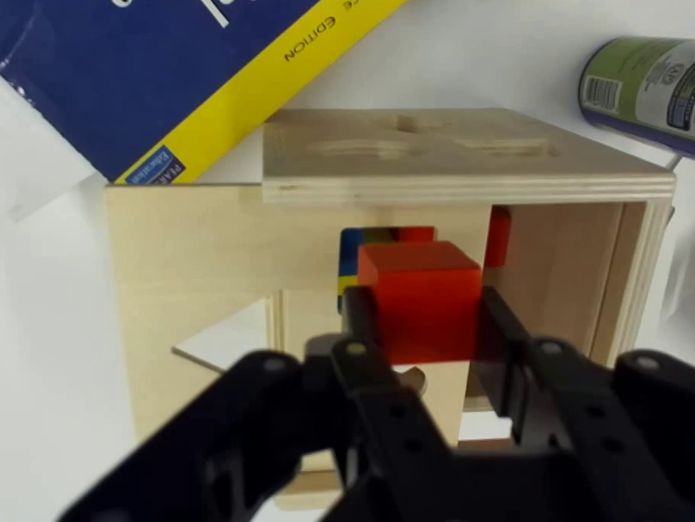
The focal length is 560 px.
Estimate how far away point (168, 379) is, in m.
0.215
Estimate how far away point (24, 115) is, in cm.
25.2
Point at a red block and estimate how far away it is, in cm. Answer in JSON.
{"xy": [422, 275], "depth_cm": 15.4}
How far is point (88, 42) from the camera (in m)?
0.239
